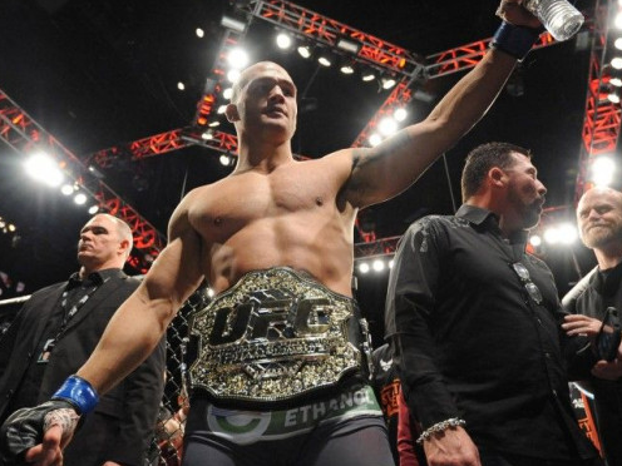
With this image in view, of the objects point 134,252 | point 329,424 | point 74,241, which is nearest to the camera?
point 329,424

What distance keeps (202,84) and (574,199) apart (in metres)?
10.1

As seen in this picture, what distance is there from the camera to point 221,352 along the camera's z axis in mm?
1391

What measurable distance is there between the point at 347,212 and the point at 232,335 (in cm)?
56

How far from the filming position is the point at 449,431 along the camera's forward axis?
1417mm

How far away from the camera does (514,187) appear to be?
2228 mm

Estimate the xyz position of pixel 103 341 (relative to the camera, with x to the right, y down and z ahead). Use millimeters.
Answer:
(-591, 308, 1558)

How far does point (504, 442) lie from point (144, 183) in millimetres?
12013

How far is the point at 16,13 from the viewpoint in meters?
14.0

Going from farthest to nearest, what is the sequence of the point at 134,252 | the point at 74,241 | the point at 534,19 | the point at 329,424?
the point at 74,241 > the point at 134,252 > the point at 534,19 > the point at 329,424

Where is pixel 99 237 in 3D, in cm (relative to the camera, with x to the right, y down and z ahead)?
(-120, 2, 309)

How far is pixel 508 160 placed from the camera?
226cm

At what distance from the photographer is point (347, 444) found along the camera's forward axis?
47.9 inches

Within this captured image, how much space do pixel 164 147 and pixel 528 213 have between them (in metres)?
9.45

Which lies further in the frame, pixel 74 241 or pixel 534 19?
pixel 74 241

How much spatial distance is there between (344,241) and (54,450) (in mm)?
907

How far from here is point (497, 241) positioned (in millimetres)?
2044

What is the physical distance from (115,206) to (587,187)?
830cm

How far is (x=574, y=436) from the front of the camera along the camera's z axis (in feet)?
5.03

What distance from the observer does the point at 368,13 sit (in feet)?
41.7

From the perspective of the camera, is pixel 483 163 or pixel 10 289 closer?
pixel 483 163

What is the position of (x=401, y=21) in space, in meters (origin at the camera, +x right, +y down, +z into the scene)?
(2.11, -4.91, 12.67)

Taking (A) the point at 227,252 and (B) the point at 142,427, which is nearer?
(A) the point at 227,252
